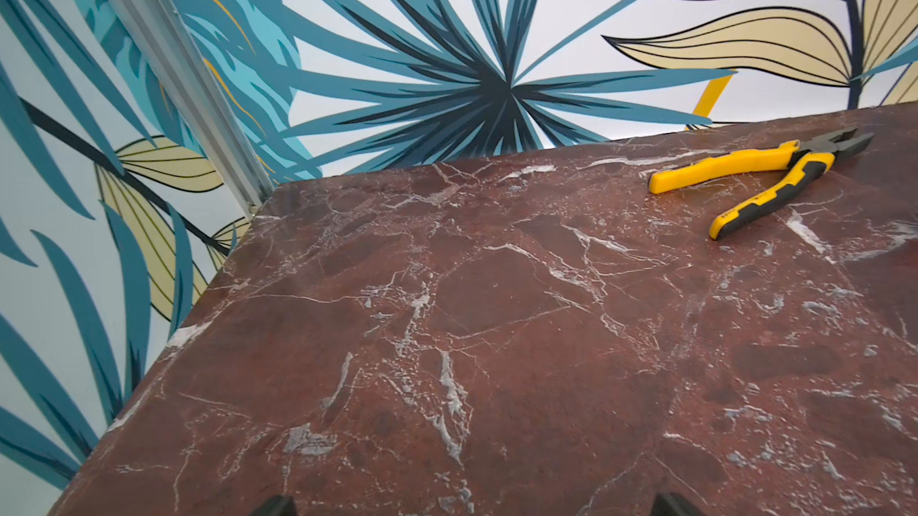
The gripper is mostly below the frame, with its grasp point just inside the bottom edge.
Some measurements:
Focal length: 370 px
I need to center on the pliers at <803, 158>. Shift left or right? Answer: Right, judging by the image.
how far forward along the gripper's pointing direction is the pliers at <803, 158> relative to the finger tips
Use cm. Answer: Still 23.9 cm.
